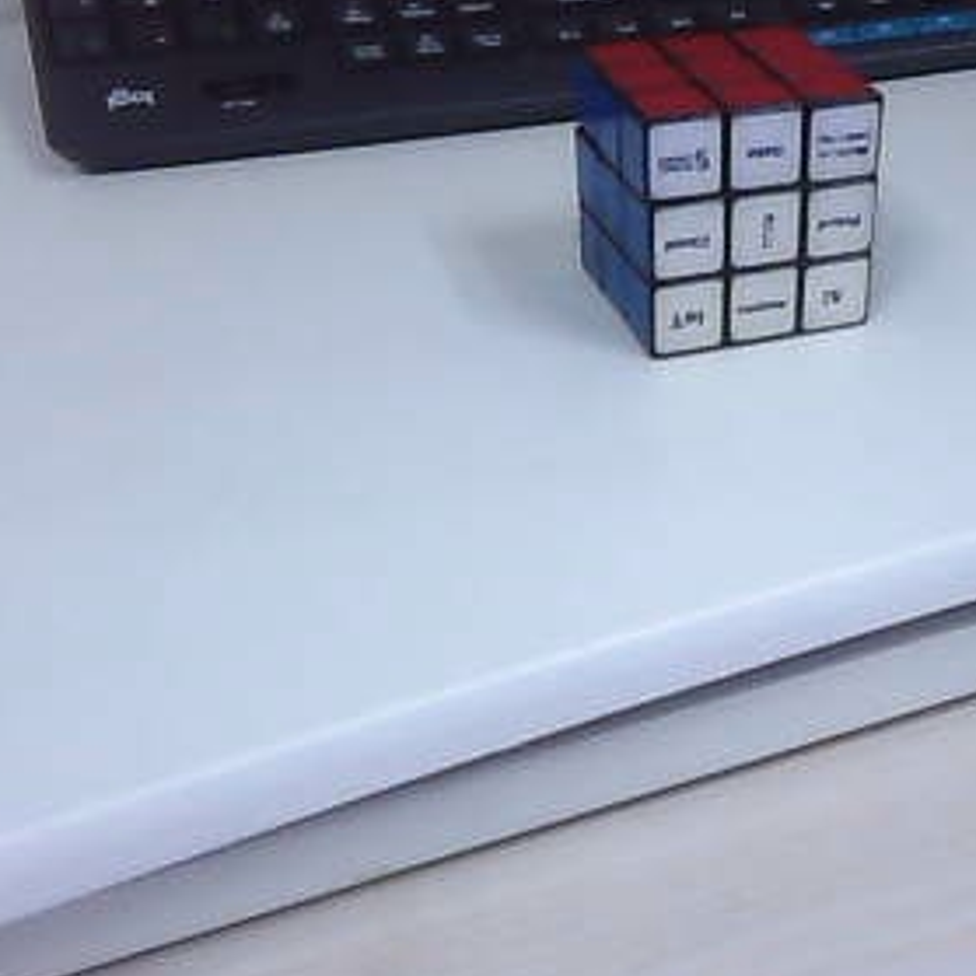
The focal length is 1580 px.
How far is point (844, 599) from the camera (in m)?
0.308
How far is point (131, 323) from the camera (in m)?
0.392
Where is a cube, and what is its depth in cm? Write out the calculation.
Position in the image: (725, 148)
Edges: (722, 35), (740, 346)
Size in the image = sqrt((740 - 722)^2 + (346 - 35)^2) = 312 px
Actual size: about 7.5 cm
Depth = focal length * actual size / size in the image = 1580 * 7.5 / 312 = 38.0 cm
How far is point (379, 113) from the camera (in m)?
0.480
